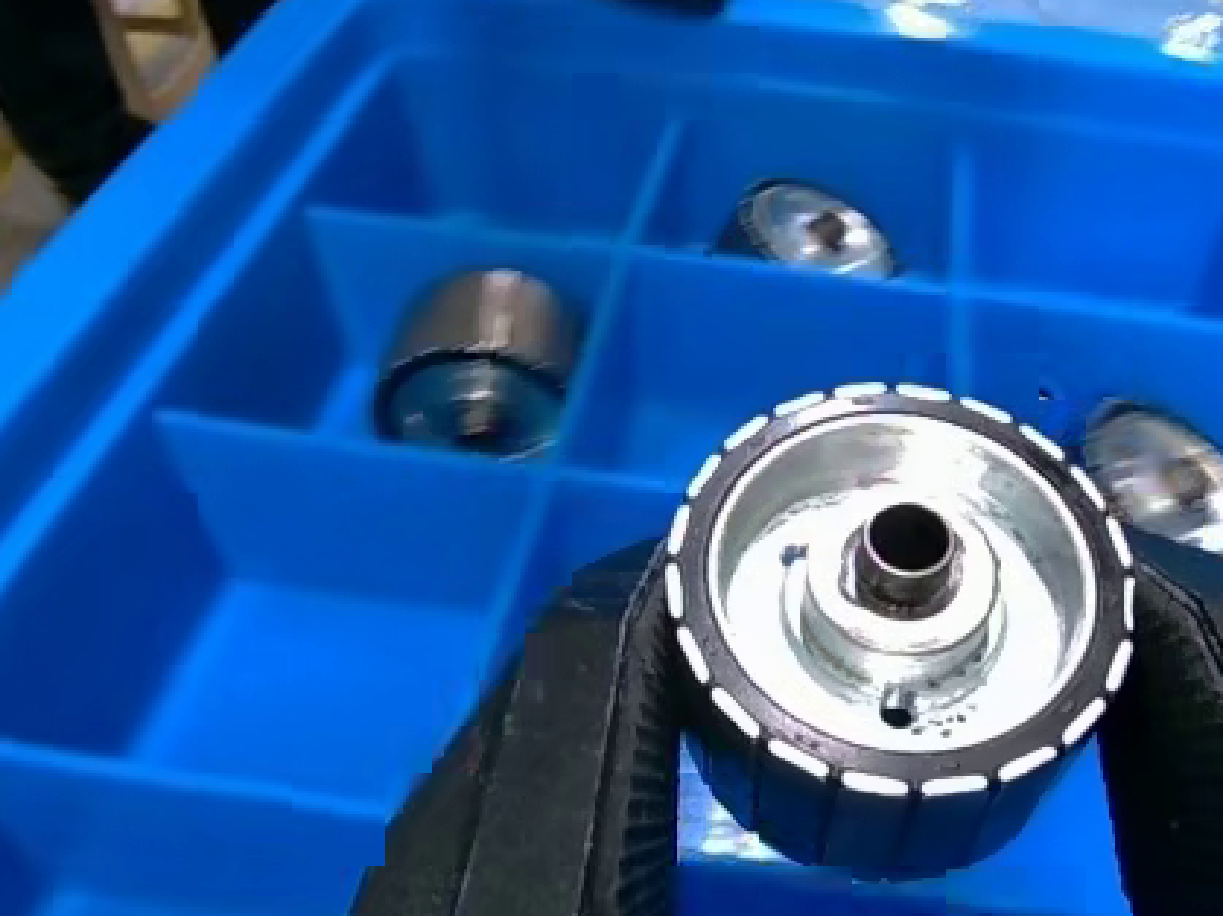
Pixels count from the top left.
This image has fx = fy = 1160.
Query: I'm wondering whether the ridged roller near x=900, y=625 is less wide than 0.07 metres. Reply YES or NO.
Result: YES
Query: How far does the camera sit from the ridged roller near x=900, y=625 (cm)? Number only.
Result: 8.0
